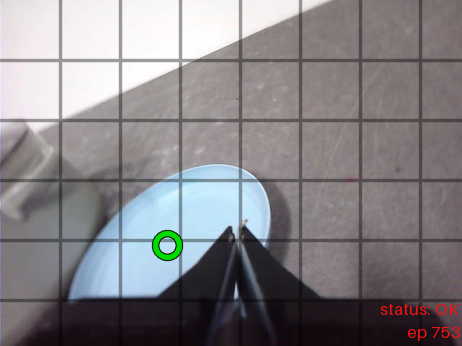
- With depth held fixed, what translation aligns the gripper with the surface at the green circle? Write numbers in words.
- Left seven centimetres, down eleven centimetres.
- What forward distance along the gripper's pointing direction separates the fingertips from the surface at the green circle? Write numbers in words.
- Sixteen centimetres.
